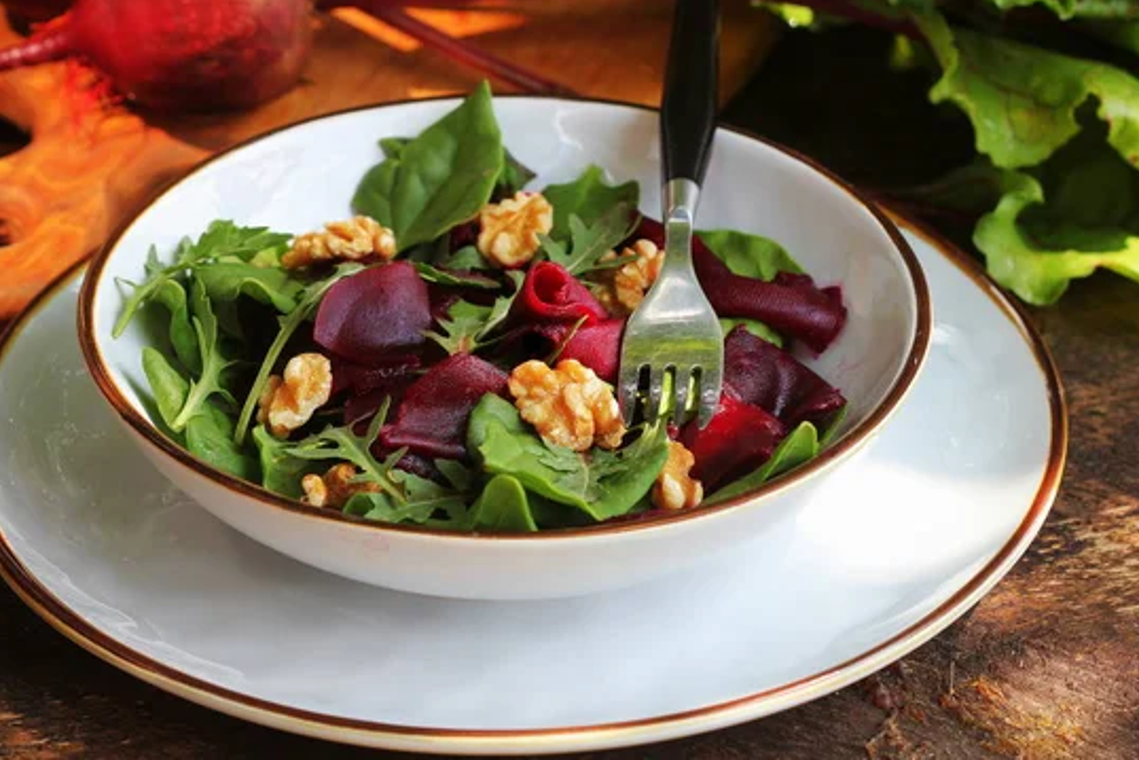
Question: In this image, is the walnut half near <568, 405> narrower than 8mm?
Answer: No.

Question: Give the true size of the white plate along its longest axis. Use millimeters.
Answer: About 226mm.

Question: How far is the fork from where the picture was taken? Use millimeters.
Answer: About 585mm.

Question: ok so the purple beet slice near <765, 297> or the walnut half near <568, 405>, which is the big one
Answer: The purple beet slice.

